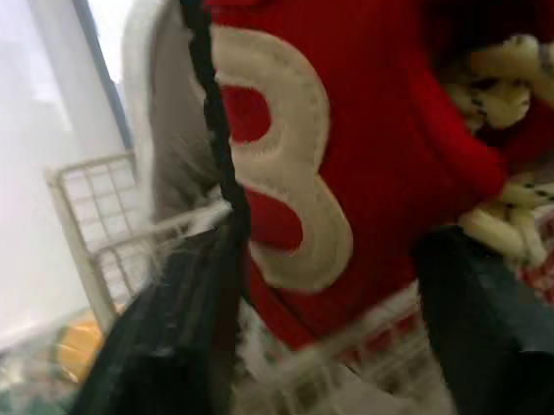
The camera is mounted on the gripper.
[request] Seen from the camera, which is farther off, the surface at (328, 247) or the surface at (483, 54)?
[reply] The surface at (328, 247).
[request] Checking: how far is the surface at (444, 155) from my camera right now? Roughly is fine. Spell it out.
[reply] Seven centimetres.
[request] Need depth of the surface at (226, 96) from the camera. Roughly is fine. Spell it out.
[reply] Nine centimetres.
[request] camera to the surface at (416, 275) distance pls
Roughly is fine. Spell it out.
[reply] Nine centimetres.
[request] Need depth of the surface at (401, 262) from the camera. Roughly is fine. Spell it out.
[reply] Nine centimetres.
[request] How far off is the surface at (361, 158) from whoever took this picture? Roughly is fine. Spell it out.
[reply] Eight centimetres.
